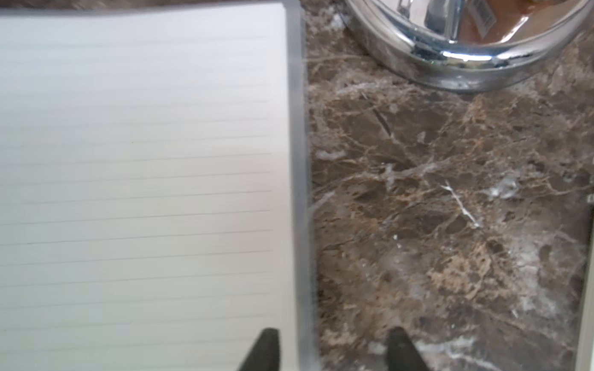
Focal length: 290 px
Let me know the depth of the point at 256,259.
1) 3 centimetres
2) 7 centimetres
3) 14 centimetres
3)
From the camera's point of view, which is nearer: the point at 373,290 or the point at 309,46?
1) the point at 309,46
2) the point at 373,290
2)
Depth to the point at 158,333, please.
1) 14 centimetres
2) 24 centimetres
1)
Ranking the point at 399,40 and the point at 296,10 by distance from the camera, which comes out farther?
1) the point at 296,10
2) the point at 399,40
1)
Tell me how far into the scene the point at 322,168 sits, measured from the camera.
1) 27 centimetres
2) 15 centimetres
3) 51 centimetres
2)
